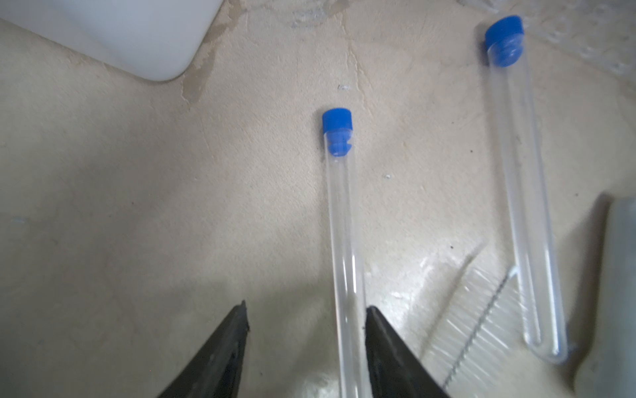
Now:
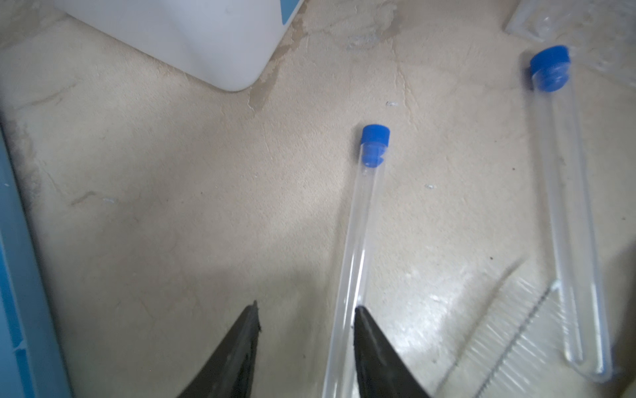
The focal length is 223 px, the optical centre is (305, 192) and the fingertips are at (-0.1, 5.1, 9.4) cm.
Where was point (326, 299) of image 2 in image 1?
[281, 310]
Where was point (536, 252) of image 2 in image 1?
[495, 236]
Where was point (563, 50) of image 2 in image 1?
[517, 21]
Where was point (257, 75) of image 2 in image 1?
[187, 62]
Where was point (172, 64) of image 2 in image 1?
[84, 53]
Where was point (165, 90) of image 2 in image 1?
[79, 83]
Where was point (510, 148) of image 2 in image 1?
[467, 129]
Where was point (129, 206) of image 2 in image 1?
[43, 225]
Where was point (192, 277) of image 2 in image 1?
[128, 301]
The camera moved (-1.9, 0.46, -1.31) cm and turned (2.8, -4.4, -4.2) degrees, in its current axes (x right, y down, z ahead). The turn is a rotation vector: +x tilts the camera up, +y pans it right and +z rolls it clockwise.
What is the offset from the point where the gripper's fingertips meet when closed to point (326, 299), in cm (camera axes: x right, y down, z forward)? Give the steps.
Same point in image 1: (281, 310)
Lens distortion: small
Without the rotation = (281, 310) rotated by (-2.8, 4.4, 4.2) degrees = (289, 322)
Disparity in x = 289 − 326 = -37 px
Pixels from centre = 289 − 305 = -16 px
Depth = (focal length × move right − pixels from centre × move ahead) / disparity = (223 × (-1.9) − (-16) × (-1.31)) / (-37) = (-423.7 − 20.96) / (-37) = -444.66 / (-37) = 12.0 cm
Right of the camera ≈ 1.1 cm
Down from the camera ≈ 5.4 cm
From the fingertips = (right, down, depth) − fingertips = (1.1, 5.4, 12.0) − (-0.1, 5.1, 9.4) = (1.2, 0.3, 2.6) cm
Would the fingertips close on that exact spot? no
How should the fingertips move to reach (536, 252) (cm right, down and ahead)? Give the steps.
Same point in image 1: (495, 236)
Lens distortion: small, but non-square pixels can throw off triangulation
Depth ≈ 12.0 cm
Right of the camera ≈ 12.5 cm
Down from the camera ≈ 3.0 cm
From the fingertips = (right, down, depth) − fingertips = (12.5, 3.0, 12.0) − (-0.1, 5.1, 9.4) = (12.6, -2.1, 2.6) cm
Would the fingertips close on that exact spot? no
